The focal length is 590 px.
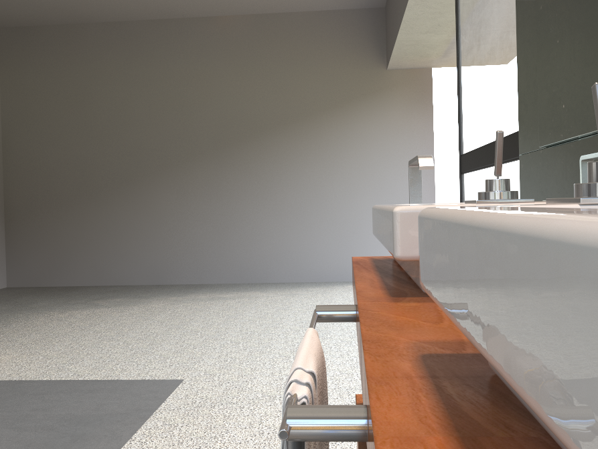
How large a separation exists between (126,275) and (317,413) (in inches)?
259

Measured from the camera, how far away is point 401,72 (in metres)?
6.47

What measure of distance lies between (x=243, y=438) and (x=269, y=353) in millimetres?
1261

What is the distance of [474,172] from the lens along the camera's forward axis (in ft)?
13.9

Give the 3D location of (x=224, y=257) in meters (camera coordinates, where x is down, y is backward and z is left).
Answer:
(0.37, -6.69, 0.84)

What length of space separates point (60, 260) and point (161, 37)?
2794 millimetres

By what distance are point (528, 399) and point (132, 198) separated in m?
6.80

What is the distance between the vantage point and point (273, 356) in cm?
342

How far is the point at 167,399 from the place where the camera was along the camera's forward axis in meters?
2.70

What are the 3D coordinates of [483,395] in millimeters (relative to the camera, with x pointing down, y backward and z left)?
(135, -475, -146)

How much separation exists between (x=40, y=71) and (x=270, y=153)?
9.29ft

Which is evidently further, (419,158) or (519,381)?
(419,158)

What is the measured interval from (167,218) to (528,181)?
18.3 ft

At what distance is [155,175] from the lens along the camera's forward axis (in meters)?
6.72

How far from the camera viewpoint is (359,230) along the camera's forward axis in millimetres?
6559

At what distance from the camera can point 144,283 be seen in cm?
677

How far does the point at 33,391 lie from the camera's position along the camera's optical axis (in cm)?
288

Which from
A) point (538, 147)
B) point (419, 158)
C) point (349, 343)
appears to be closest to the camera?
point (538, 147)

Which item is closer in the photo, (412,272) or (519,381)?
(519,381)

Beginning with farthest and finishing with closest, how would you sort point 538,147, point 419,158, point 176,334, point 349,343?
point 176,334 → point 349,343 → point 419,158 → point 538,147

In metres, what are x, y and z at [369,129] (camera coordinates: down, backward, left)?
(-1.04, -6.51, -0.77)

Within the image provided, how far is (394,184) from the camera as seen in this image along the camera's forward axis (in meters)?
6.52

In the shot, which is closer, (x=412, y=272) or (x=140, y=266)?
(x=412, y=272)
